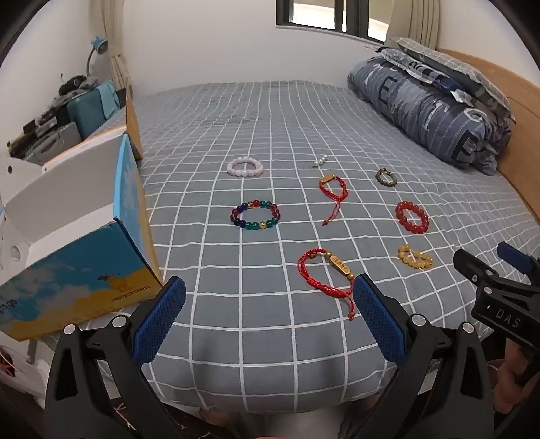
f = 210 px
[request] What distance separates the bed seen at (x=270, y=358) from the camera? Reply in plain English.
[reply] From the viewpoint of this photo, the bed seen at (x=270, y=358) is 6.2 inches away.
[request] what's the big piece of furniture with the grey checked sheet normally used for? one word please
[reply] sleeping
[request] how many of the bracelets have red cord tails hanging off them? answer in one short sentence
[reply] there are two with red cord tails.
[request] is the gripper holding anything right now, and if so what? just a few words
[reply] nothing, it's empty
